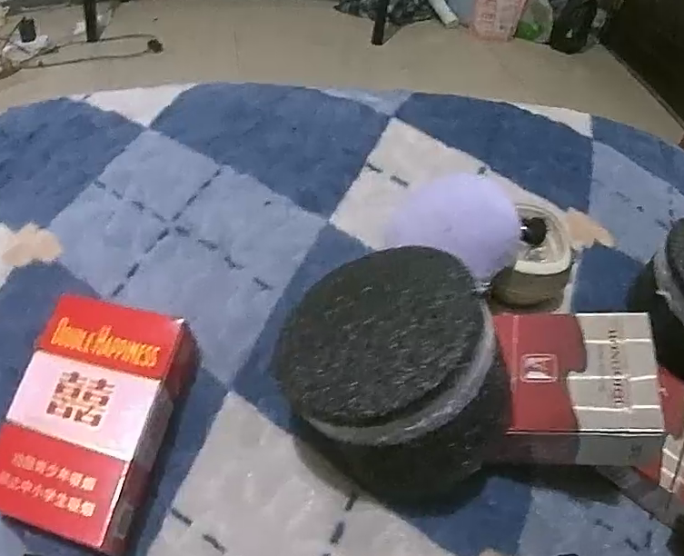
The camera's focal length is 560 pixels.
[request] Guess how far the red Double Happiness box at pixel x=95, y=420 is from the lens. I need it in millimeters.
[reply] 163 millimeters
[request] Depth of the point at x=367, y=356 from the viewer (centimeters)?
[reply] 14.7 centimeters
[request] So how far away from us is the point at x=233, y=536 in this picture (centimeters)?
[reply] 16.6 centimeters
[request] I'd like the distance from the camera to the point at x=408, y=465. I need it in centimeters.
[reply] 15.3 centimeters
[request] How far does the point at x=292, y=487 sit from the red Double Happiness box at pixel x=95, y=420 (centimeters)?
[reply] 7.0 centimeters
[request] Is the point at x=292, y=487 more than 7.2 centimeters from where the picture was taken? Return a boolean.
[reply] True
